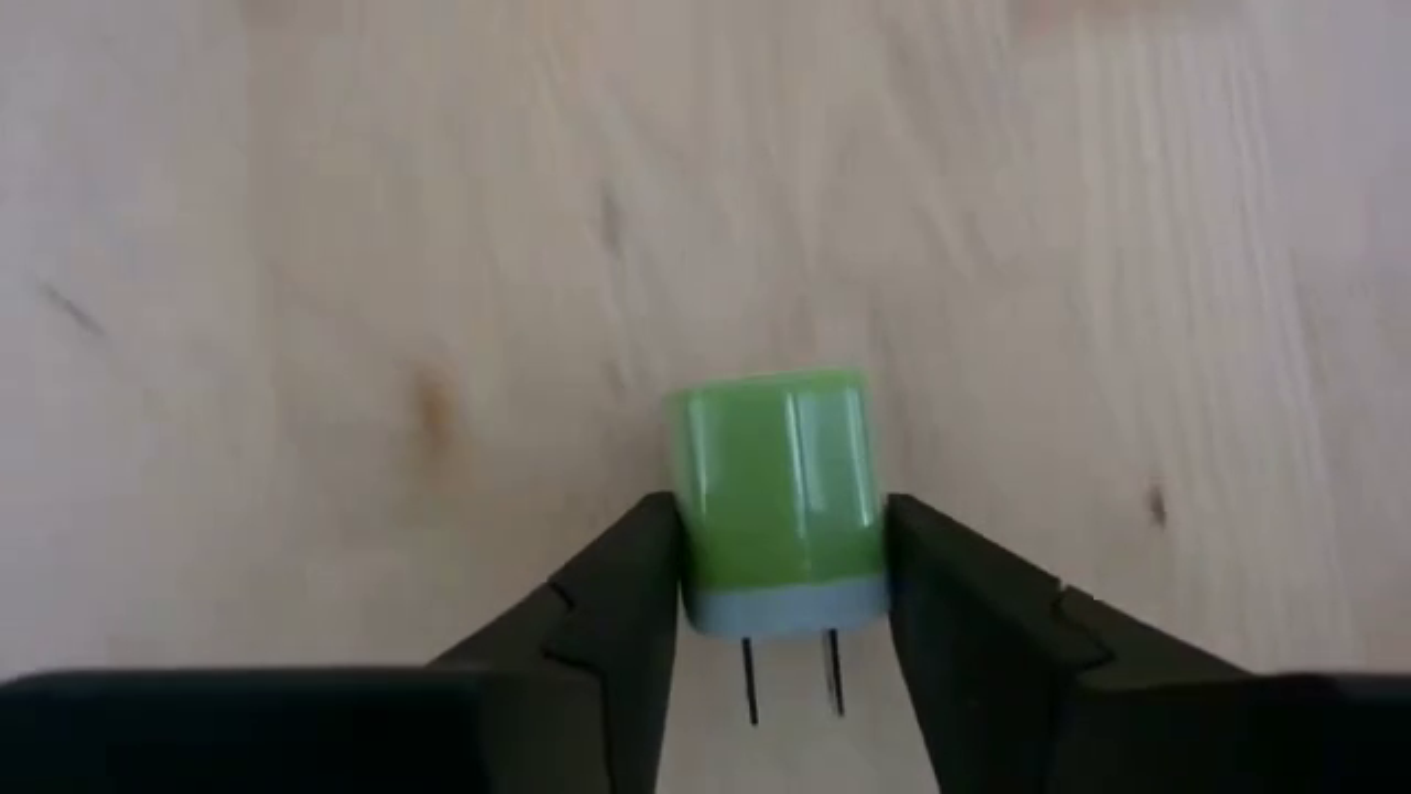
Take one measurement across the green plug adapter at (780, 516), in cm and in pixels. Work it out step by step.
Physical span ≈ 3.6 cm
Edges: (765, 375), (794, 633)
Apparent span = √((794 − 765)² + (633 − 375)²) = 260 px
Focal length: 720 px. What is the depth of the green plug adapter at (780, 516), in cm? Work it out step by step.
Depth = focal length × physical span ÷ apparent span = 720 × 3.6 ÷ 260 = 10.0 cm
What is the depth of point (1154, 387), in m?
0.134
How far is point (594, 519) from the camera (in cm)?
12.6
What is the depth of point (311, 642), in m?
0.122
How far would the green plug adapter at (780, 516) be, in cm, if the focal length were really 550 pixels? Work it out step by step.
Depth = focal length × physical span ÷ apparent span = 550 × 3.6 ÷ 260 = 7.6 cm
